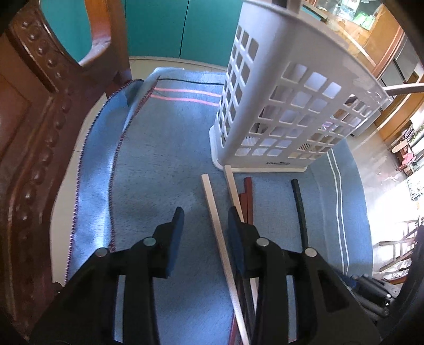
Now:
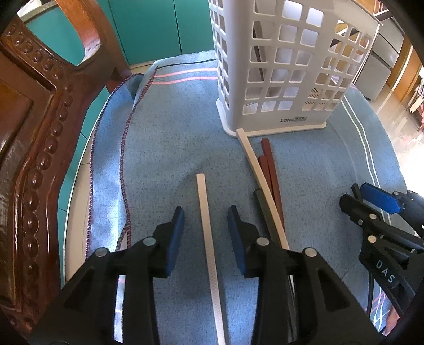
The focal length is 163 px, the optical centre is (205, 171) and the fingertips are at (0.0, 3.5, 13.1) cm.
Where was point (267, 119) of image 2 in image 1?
[254, 161]
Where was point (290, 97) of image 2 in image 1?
[281, 147]
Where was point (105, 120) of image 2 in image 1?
[97, 125]
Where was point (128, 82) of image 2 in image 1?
[127, 88]
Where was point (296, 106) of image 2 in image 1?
[284, 154]
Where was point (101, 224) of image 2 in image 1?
[84, 233]
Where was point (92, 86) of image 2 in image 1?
[92, 92]
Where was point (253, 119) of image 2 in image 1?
[242, 159]
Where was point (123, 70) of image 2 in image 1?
[123, 71]
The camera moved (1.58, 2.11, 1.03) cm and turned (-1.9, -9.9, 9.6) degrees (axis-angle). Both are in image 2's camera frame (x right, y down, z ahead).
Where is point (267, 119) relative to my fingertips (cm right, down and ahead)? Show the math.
In image 1: (254, 161)
Lens distortion: too large to triangulate
Estimated depth ~ 13.8 cm
Right of the camera ~ 5.8 cm
Down from the camera ~ -4.7 cm
Offset = (right, down, depth) - fingertips = (5.8, -4.7, 13.8) - (0.0, 3.5, 13.1) = (5.8, -8.2, 0.7) cm
Is that point where the fingertips would close? no
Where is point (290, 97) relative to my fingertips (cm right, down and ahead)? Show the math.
In image 1: (281, 147)
Lens distortion: too large to triangulate
Estimated depth ~ 11.4 cm
Right of the camera ~ 7.2 cm
Down from the camera ~ -6.2 cm
Offset = (right, down, depth) - fingertips = (7.2, -6.2, 11.4) - (0.0, 3.5, 13.1) = (7.2, -9.7, -1.7) cm
Is that point where the fingertips would close? no
